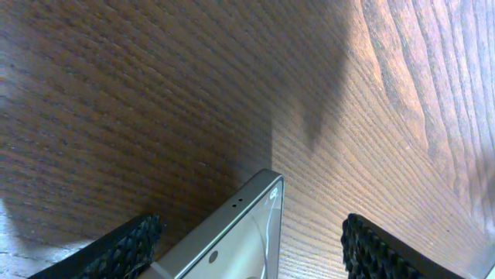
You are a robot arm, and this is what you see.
1. How far must the arm move sideways so the gripper is aligned with the phone?
Left: 5mm
